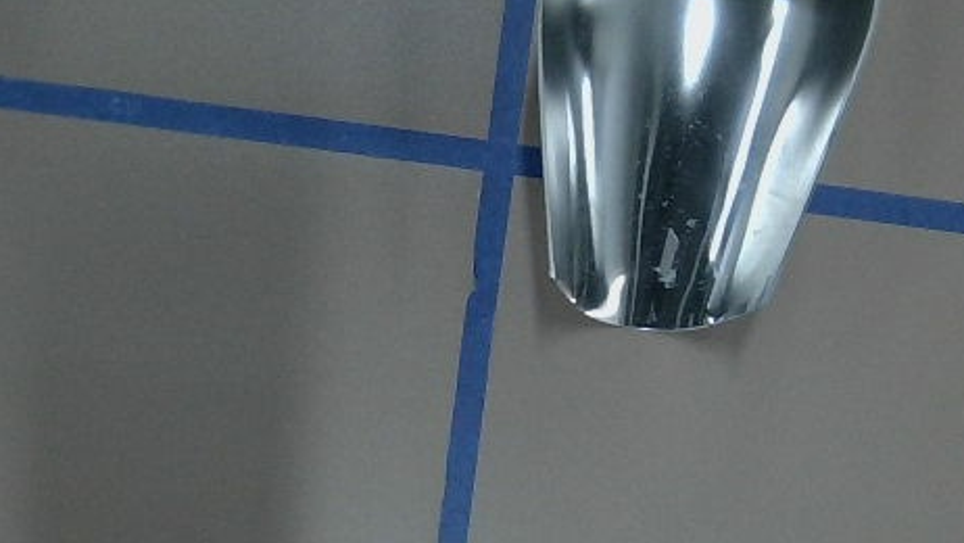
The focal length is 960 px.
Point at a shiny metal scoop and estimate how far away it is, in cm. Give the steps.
Pixel: (704, 88)
Opposite edges: (539, 104), (846, 104)
Size in the image = 846 − 539 = 307 px
Physical size ≈ 8.9 cm
Distance from the camera = focal length × physical size / size in the image = 960 × 8.9 / 307 = 27.8 cm
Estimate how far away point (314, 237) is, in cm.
31.2
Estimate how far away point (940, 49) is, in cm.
31.7
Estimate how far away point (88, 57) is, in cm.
30.4
